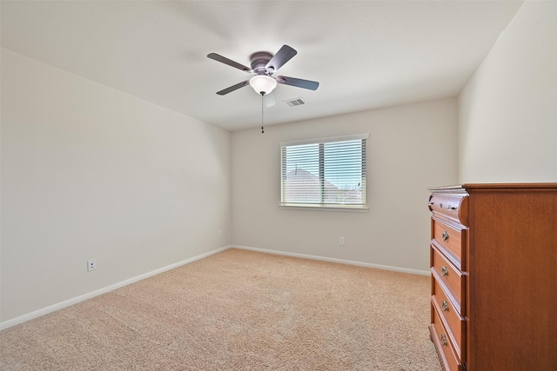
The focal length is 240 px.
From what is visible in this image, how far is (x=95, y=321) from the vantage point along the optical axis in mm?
2100

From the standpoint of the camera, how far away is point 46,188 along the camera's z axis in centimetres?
229

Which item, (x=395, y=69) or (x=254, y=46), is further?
(x=395, y=69)

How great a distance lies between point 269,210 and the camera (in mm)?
4383

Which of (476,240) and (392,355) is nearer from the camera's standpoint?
(476,240)

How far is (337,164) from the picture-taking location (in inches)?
150

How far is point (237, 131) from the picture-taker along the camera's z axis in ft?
15.6

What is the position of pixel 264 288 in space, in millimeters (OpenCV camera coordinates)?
(-169, 1220, 2773)

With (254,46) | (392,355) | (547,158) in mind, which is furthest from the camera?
(254,46)

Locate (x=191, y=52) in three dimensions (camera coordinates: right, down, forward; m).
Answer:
(-0.77, -1.17, 2.06)

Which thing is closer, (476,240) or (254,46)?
(476,240)

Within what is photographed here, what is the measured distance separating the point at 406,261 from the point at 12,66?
15.7 ft

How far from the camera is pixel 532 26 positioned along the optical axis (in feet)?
4.75

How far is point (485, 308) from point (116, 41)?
2934mm

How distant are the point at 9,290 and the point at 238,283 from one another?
2069 mm

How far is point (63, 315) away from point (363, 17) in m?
3.59

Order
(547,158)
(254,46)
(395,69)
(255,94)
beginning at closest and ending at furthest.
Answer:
(547,158)
(254,46)
(395,69)
(255,94)

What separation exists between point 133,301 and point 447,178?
4.01m

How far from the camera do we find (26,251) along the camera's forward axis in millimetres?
2152

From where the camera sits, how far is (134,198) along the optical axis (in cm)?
307

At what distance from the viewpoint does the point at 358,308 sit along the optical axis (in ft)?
7.54

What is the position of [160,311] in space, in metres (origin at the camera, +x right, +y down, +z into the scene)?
(-1.14, 1.22, 2.27)

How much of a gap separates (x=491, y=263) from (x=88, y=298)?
3463 millimetres
